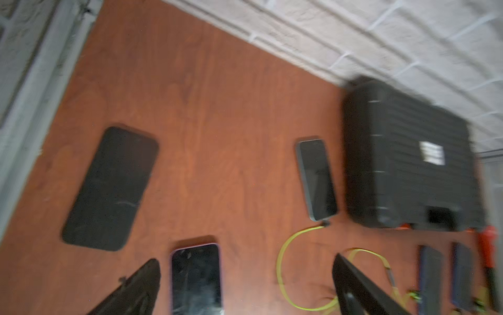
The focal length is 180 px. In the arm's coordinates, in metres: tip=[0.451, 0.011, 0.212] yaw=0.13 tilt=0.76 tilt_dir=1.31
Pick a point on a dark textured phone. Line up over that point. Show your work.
Dark textured phone: pixel (102, 214)
Where the gripper would land: (204, 224)
Gap right in the picture ≈ -0.135 m
Gap up in the picture ≈ 0.017 m
Picture right, in the arm's axes = (cos(yaw), sin(yaw)) = (cos(0.13), sin(0.13)) = (0.992, 0.130)
Picture up, in the arm's axes = (-sin(yaw), cos(yaw)) = (-0.130, 0.992)
Move = gap right × picture right + gap up × picture up = -0.135 × (0.992, 0.130) + 0.017 × (-0.130, 0.992) = (-0.136, -0.001) m
Target = tip + move = (0.451, 0.011) + (-0.136, -0.001) = (0.315, 0.010) m
Length of the move = √((-0.136)² + (-0.001)²) = 0.136 m
Lined up to begin with (within 0.02 m)? 0.136 ≥ 0.02, so no
